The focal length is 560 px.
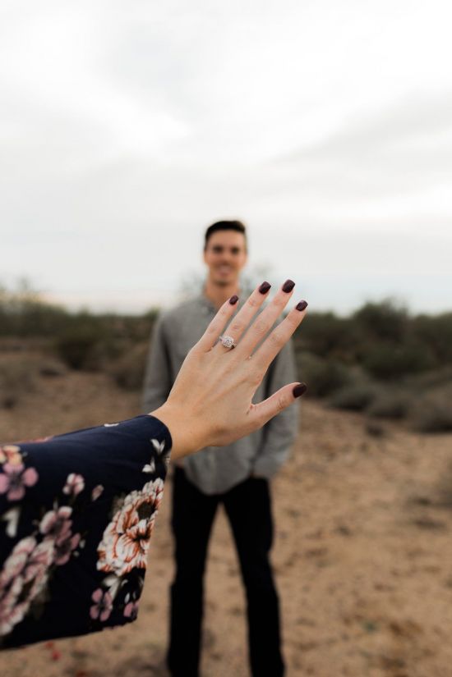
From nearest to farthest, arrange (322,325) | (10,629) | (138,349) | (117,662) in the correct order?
(10,629) → (117,662) → (138,349) → (322,325)

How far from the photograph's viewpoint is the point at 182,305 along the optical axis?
104 inches

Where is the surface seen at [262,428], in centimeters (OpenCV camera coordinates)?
(17, 42, 259)

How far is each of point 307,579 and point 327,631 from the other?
2.30 feet

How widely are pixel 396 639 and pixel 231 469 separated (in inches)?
70.2

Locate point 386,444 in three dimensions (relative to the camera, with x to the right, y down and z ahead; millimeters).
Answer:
(2172, 1433, 7609)

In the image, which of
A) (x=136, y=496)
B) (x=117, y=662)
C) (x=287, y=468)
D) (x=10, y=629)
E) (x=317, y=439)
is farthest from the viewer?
(x=317, y=439)

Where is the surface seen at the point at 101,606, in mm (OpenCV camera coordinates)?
(-178, 383, 804)

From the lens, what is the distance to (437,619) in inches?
138

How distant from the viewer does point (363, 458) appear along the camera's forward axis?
7039 mm

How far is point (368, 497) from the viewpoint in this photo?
18.8ft

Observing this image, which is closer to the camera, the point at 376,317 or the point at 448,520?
the point at 448,520

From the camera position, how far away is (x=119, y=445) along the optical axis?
2.66ft

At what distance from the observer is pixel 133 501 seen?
2.72ft

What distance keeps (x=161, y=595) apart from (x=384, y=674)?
1.55 metres

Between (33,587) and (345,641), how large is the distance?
3.08 meters

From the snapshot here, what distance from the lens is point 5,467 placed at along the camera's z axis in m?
0.68

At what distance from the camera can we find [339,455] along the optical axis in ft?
23.8

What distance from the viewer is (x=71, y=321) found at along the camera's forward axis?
17.1 m

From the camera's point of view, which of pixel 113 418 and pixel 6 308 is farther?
pixel 6 308

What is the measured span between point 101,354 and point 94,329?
1254 millimetres

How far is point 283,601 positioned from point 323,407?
633 cm

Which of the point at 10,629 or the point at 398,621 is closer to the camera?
the point at 10,629
